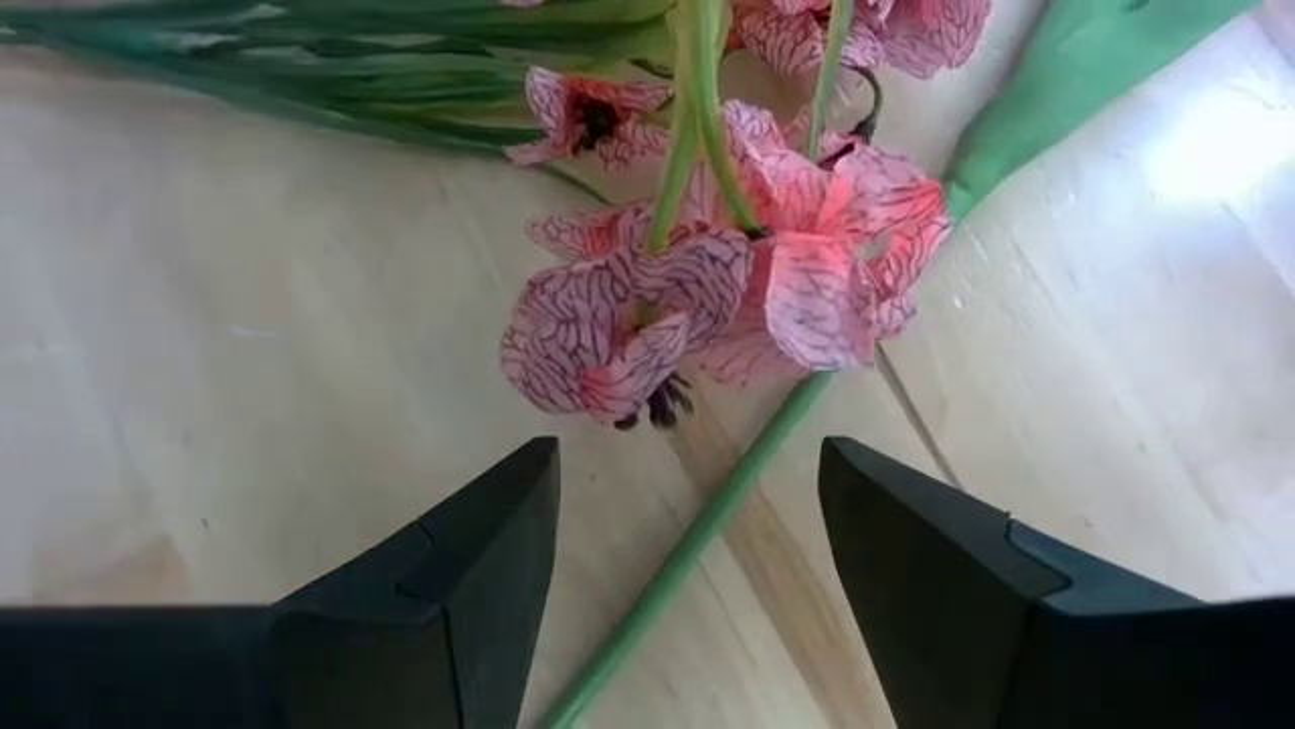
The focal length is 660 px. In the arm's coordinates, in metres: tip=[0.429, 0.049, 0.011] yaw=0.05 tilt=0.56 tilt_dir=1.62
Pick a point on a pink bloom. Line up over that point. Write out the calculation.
Pink bloom: pixel (622, 310)
Going straight down, the gripper lands at: (698, 472)
Offset right in the picture ≈ -0.013 m
Offset up in the picture ≈ 0.018 m
Picture right, in the arm's axes = (cos(yaw), sin(yaw)) = (cos(0.05), sin(0.05)) = (0.999, 0.050)
Picture up, in the arm's axes = (-sin(yaw), cos(yaw)) = (-0.050, 0.999)
Move = offset right * picture right + offset up * picture up = -0.013 * (0.999, 0.050) + 0.018 * (-0.050, 0.999) = (-0.014, 0.017) m
Target = tip + move = (0.429, 0.049) + (-0.014, 0.017) = (0.415, 0.066) m
Length of the move = sqrt((-0.014)^2 + 0.017^2) = 0.022 m
Already lined up (within 0.02 m)? 0.022 >= 0.02, so no
